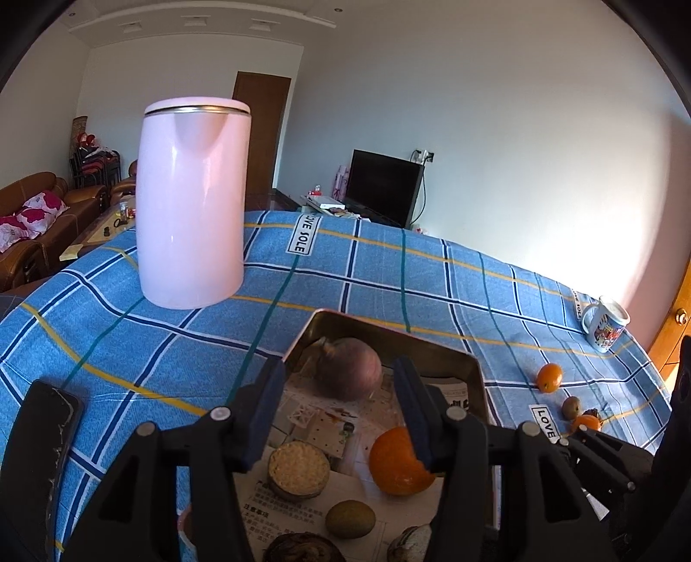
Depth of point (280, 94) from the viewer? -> I'd say 326.4 cm.
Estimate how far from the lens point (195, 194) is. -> Somewhere near 20.5 cm.
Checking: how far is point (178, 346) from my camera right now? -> 20.3 cm or so.
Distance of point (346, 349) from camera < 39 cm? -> Yes
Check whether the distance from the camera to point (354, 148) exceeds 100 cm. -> Yes
